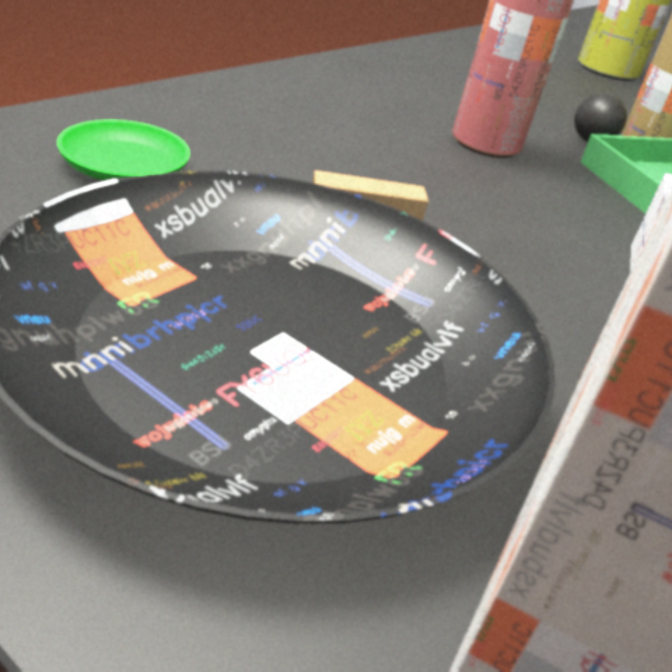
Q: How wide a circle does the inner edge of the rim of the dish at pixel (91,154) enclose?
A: 69 millimeters
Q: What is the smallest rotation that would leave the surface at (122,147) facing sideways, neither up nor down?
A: 89 degrees
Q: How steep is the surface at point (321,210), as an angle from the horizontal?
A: 38 degrees
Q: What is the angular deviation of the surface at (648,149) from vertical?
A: 0 degrees
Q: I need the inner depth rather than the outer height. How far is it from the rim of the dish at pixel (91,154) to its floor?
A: 9 millimeters
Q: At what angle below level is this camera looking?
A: 35 degrees
